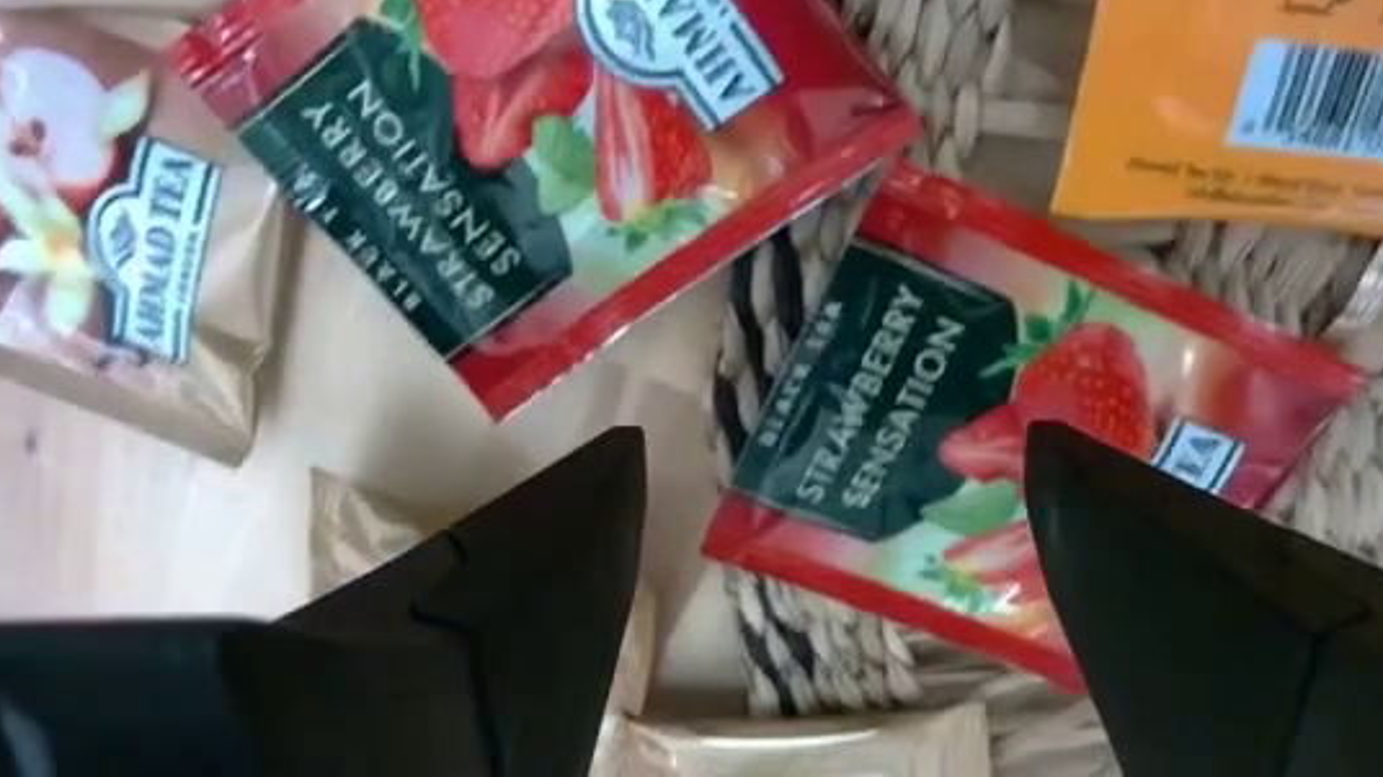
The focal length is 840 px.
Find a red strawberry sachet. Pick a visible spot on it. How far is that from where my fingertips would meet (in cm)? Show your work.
Where the fingertips would meet: pixel (841, 466), depth ≈ 11.0 cm
Red strawberry sachet: pixel (984, 329), depth ≈ 11.6 cm
Forward = object depth - fingertip depth = 11.6 - 11.0 = 0.6 cm
Right of the fingertips ≈ 2.0 cm
Down from the fingertips ≈ -1.8 cm
Straight-line distance = √(forward² + right² + down²) = √(0.6² + 2.0² + (-1.8)²) = 2.8 cm
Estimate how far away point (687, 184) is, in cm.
11.3
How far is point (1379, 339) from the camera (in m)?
0.118
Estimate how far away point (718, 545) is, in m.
0.128
